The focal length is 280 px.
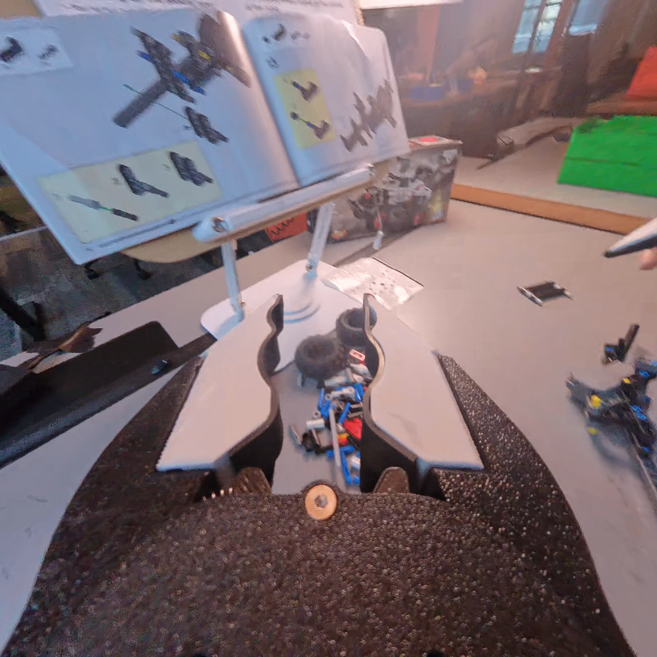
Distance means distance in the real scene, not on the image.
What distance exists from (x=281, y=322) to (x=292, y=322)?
246 millimetres

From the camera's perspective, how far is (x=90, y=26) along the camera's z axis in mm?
169

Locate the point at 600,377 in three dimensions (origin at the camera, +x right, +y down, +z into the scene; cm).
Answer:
(27.8, 5.0, 28.2)

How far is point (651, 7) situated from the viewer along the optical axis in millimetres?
3258

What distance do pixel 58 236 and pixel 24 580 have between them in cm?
23.7

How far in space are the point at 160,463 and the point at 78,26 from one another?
0.26m

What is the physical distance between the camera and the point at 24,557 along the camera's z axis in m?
0.20

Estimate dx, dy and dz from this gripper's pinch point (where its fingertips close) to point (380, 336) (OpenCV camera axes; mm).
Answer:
(20, 18, -49)

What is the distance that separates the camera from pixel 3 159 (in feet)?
0.53

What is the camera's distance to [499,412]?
0.07 meters

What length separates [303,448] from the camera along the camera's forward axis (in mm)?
249

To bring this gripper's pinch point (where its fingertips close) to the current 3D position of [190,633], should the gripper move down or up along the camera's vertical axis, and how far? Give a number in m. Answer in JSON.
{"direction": "down", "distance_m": 0.056}

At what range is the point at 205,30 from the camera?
20.1 centimetres

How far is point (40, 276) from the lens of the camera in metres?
1.95

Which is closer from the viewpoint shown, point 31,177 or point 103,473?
point 103,473

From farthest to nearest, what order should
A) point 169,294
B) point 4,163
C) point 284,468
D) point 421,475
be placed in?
point 169,294
point 284,468
point 4,163
point 421,475

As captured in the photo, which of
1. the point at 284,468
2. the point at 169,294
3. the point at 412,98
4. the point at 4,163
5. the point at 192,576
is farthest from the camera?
the point at 412,98

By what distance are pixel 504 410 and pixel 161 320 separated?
0.44 meters

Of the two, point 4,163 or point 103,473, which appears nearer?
point 103,473

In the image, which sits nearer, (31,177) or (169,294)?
(31,177)

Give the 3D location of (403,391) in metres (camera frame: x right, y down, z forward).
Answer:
(0.022, 0.019, 0.081)

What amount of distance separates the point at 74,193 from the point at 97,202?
0.01m

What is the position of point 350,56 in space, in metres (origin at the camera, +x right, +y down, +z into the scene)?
(0.022, -0.277, 0.282)

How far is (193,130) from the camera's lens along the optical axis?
0.672ft

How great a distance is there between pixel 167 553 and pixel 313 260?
412 millimetres

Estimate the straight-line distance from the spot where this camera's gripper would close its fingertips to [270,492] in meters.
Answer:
0.11

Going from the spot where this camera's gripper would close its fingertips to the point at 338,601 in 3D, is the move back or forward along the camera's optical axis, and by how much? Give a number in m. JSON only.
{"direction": "back", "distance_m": 0.112}
